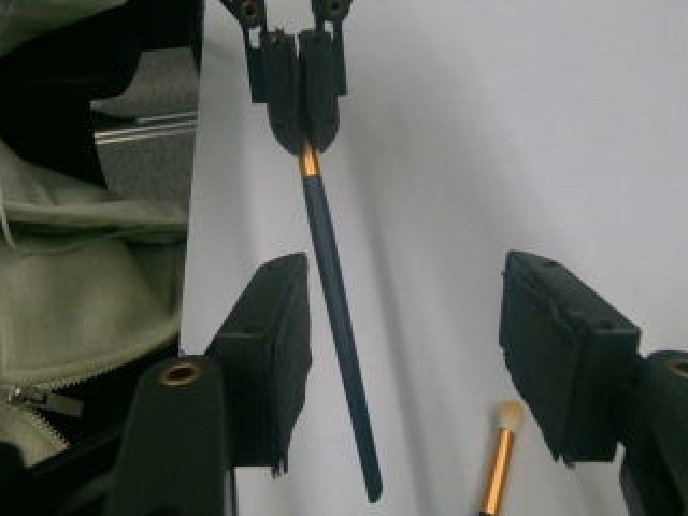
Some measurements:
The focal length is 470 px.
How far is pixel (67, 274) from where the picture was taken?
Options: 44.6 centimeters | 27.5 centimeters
27.5 centimeters

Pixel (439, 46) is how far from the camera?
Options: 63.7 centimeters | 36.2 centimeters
36.2 centimeters

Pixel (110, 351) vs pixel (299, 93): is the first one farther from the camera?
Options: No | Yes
Yes

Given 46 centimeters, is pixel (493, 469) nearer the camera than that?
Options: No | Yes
Yes

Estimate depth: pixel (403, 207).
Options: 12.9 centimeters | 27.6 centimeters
27.6 centimeters

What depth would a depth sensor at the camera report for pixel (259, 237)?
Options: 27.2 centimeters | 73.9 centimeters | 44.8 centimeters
27.2 centimeters

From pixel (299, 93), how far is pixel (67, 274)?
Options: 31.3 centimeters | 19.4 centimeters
19.4 centimeters

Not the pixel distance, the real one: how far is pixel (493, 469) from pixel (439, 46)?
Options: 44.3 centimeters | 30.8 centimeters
30.8 centimeters

